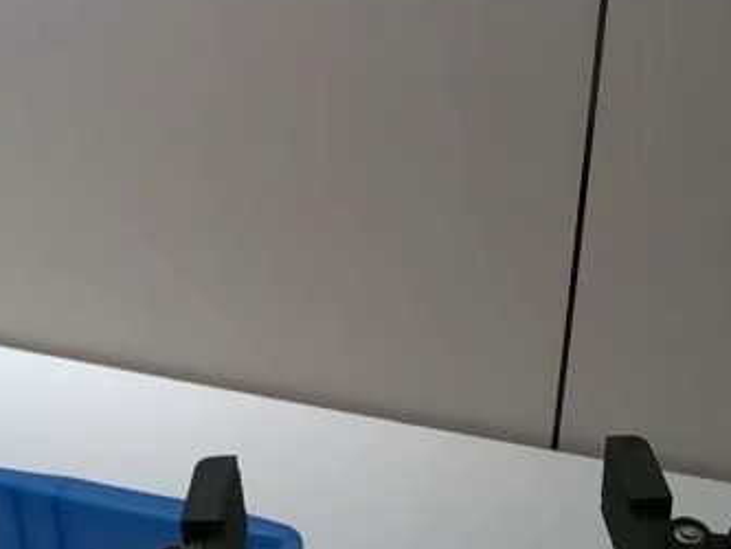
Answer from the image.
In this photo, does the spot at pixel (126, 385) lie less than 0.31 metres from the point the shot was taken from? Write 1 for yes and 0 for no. 0
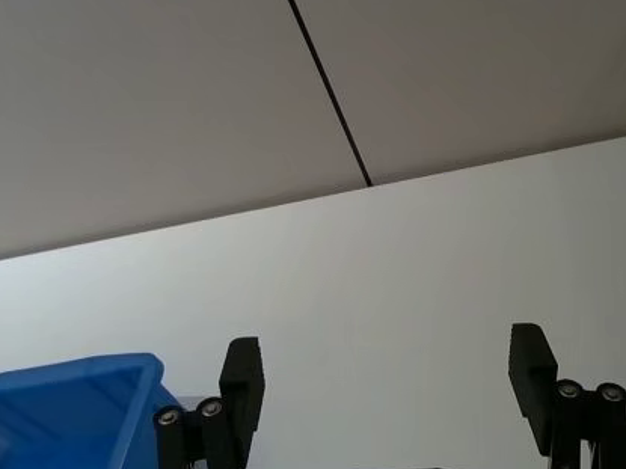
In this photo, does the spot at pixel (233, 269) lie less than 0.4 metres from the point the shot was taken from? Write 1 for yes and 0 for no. 0
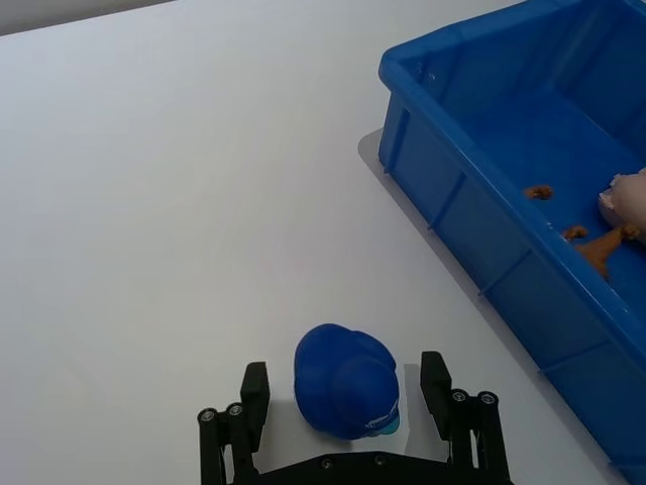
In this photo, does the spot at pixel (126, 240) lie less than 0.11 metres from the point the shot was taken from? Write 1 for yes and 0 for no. 0
